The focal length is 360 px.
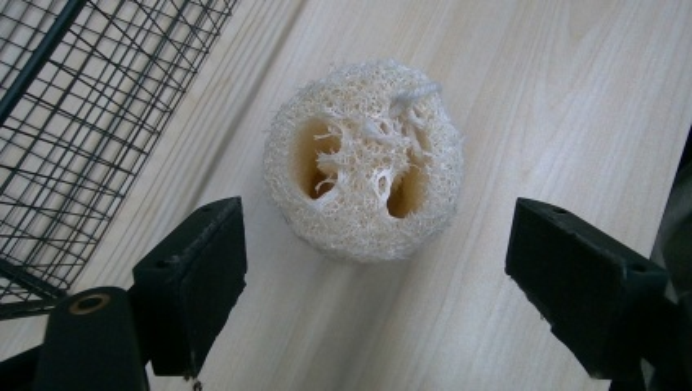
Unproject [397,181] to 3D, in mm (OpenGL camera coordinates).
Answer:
(16, 4, -108)

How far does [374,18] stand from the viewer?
200 millimetres

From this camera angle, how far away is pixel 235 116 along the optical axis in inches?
7.62

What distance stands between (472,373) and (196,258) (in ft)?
0.487

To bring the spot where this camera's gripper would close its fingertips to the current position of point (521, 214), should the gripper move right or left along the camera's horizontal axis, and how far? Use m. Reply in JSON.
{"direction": "right", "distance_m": 0.036}

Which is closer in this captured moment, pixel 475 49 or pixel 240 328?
pixel 240 328

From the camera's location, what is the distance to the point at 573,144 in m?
0.183

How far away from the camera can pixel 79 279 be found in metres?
0.182

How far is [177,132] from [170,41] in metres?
0.053

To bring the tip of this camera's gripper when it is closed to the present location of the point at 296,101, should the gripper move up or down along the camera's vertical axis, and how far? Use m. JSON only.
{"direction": "up", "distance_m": 0.036}

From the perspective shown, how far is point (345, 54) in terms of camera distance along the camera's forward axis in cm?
19.7

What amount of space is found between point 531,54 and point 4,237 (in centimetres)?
28.8

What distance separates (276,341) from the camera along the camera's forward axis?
0.172m

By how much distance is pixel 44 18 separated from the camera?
209 millimetres

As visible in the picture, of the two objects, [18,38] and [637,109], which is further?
[18,38]

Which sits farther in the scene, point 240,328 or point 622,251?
point 240,328

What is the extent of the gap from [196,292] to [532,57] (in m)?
0.203

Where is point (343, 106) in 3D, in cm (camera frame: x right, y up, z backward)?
(-0.1, 2.7, -10.6)

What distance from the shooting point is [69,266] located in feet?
0.598

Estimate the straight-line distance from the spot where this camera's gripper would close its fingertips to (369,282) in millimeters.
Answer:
71

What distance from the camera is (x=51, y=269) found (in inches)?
7.18

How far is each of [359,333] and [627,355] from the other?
120 mm

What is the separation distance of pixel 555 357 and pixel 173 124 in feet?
0.744

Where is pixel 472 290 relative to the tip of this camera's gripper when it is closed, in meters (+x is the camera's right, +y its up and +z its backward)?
(0.052, -0.039, -0.059)

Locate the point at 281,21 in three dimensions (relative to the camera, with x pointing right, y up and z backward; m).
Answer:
(-0.037, 0.100, -0.202)

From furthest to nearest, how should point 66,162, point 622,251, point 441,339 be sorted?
point 66,162 → point 441,339 → point 622,251

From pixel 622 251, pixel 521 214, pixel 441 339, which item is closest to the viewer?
pixel 622 251
